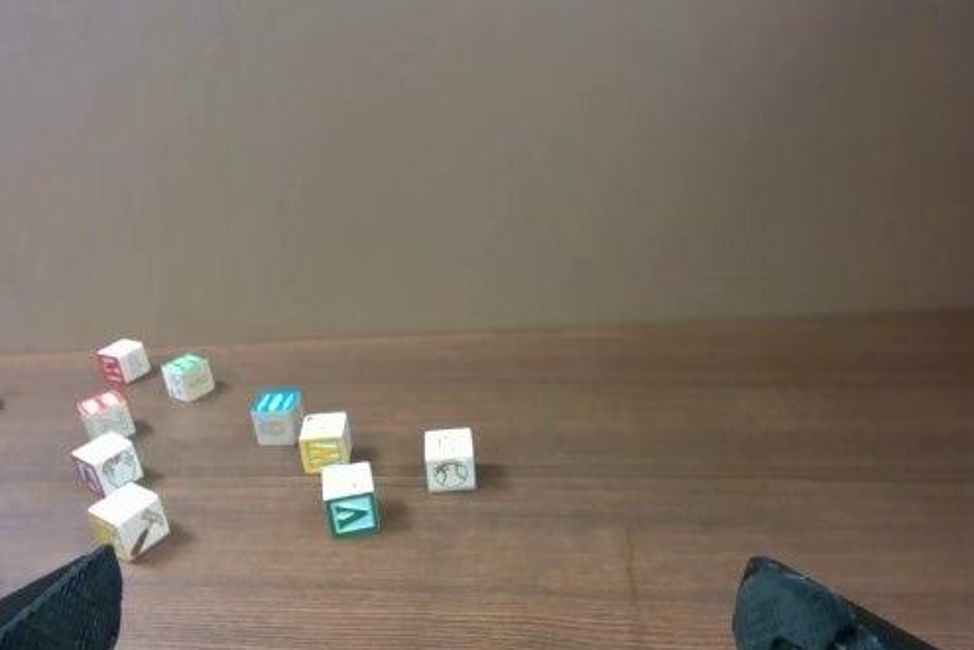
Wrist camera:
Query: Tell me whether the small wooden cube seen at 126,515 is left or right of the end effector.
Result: left
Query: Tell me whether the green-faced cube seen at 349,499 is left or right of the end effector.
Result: left
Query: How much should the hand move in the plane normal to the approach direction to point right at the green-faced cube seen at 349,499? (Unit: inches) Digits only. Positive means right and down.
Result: [-1.9, 6.3]
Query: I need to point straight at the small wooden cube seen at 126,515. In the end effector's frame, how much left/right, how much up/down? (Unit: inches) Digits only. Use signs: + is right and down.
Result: [-7.0, 6.6]
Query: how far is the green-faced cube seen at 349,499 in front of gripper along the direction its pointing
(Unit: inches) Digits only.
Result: 9.0
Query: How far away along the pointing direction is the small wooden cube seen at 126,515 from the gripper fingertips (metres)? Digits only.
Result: 0.223
